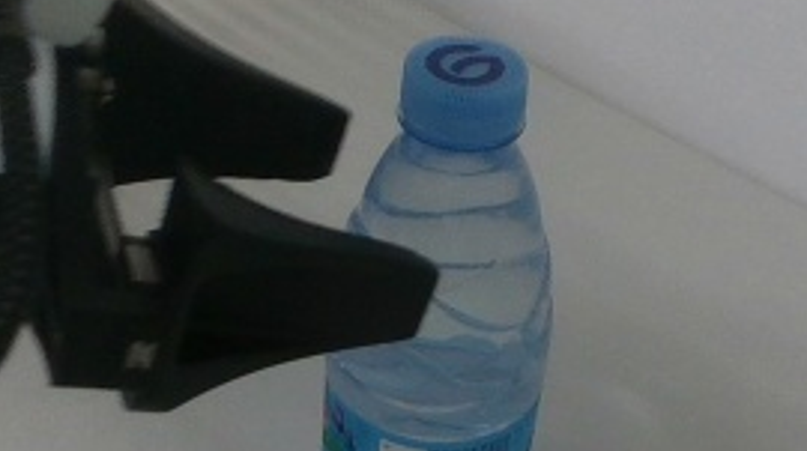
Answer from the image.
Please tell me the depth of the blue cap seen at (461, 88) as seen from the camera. Close to 32.5 cm.
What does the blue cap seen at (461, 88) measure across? I'd put it at 3.0 cm.
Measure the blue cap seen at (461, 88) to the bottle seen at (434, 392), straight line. About 8.6 cm apart.
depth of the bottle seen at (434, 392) It's about 36.6 cm away.
